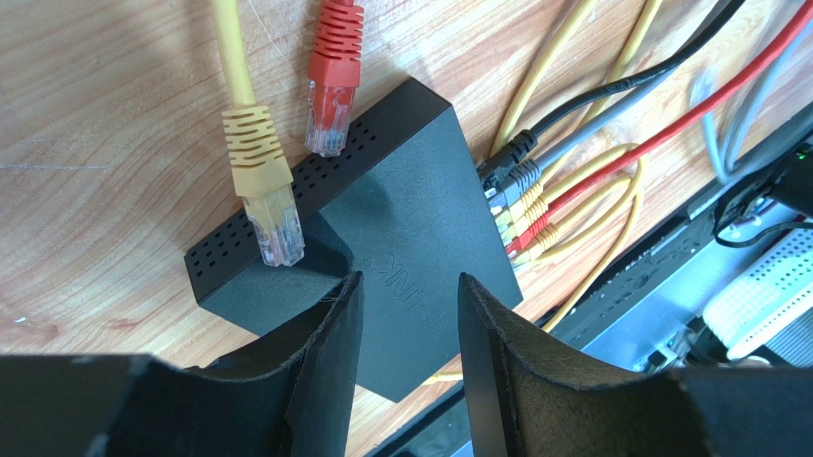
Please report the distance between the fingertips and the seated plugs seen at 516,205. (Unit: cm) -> 7.7 centimeters
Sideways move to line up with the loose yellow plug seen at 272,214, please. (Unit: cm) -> 3.7 centimeters left
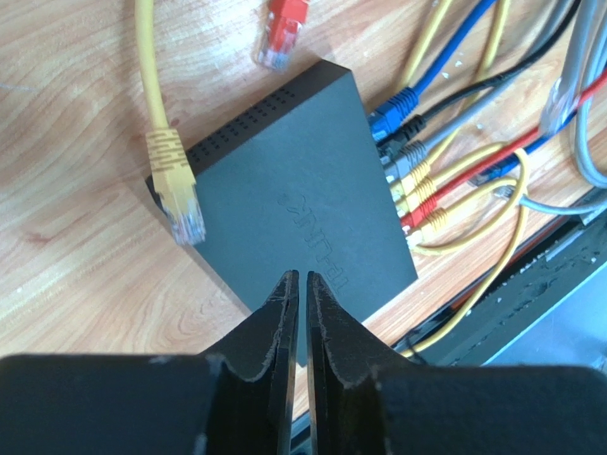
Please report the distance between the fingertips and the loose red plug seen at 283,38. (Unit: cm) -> 10.6 centimeters
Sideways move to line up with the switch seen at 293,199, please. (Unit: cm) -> 0.5 centimeters left
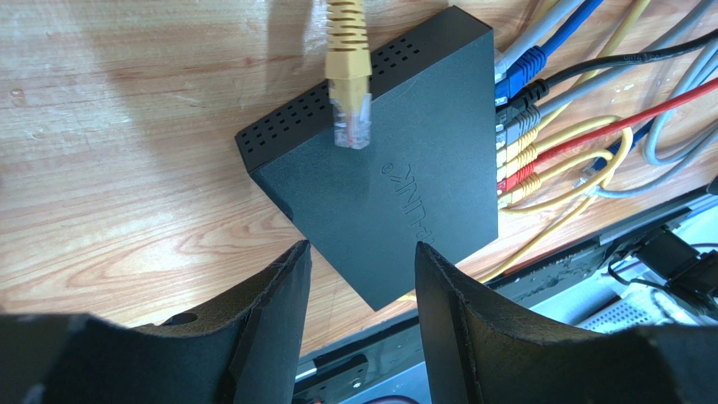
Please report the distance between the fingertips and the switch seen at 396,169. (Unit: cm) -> 3.7 centimeters
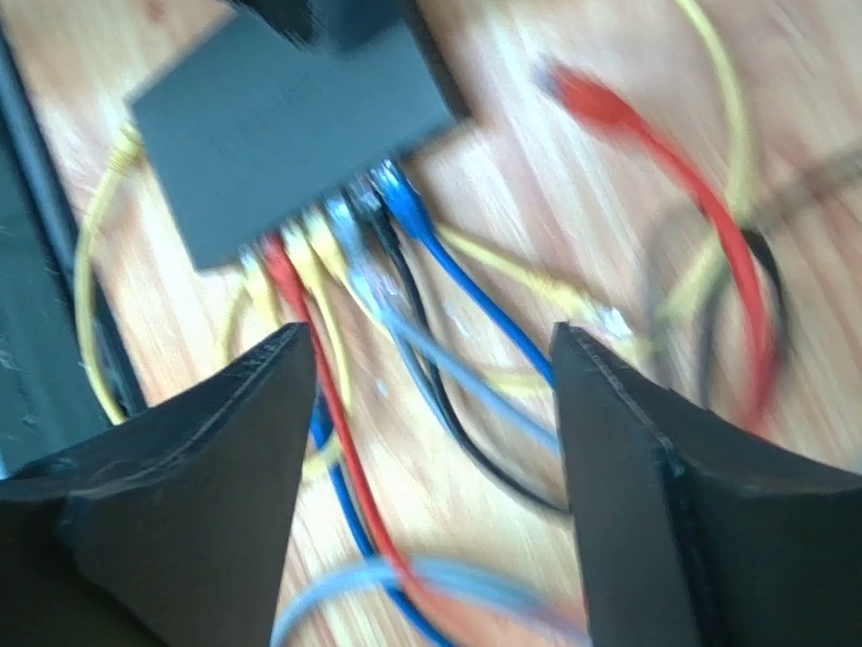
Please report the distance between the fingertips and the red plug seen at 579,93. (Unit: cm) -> 16.4 centimeters
